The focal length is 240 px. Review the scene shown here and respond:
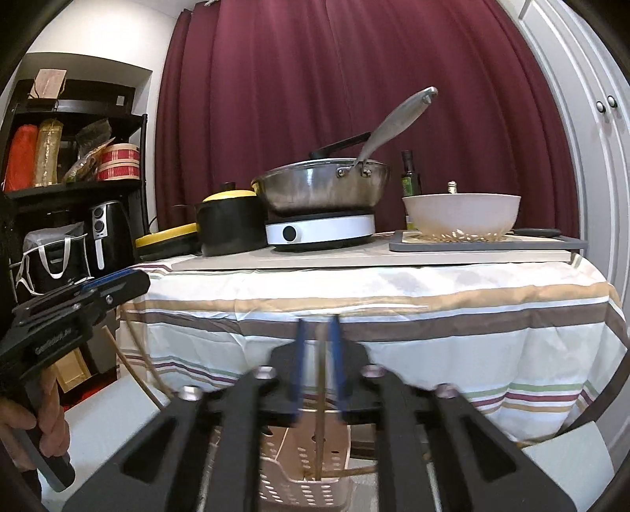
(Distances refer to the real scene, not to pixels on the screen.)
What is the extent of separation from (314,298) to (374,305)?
89 millimetres

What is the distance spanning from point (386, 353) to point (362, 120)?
0.76m

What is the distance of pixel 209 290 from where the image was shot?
1.419 ft

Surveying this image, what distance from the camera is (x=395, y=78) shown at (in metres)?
0.64

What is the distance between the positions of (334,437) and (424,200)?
1.145 feet

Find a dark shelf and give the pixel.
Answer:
(75, 189)

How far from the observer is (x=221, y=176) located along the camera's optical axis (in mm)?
938

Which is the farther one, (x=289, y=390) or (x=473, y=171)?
(x=473, y=171)

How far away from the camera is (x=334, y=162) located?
0.39m

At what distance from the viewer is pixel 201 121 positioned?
91.7 cm

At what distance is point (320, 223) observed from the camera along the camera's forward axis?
1.465ft

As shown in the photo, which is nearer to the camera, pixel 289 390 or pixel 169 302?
pixel 289 390

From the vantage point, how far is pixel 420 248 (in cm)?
36.0

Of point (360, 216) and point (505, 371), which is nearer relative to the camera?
point (505, 371)

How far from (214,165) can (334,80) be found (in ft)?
2.07

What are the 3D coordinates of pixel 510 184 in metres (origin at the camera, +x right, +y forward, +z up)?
(0.663, 0.593, 0.277)

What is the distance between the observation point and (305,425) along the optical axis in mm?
198

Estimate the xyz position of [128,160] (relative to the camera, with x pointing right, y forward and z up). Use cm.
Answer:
(-84.1, 74.6, 46.4)
